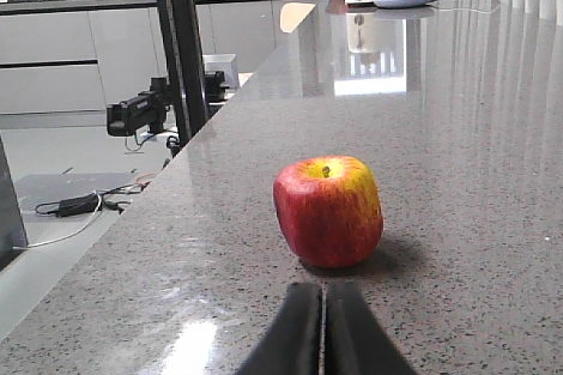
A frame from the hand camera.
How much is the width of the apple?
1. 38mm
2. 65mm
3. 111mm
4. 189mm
2
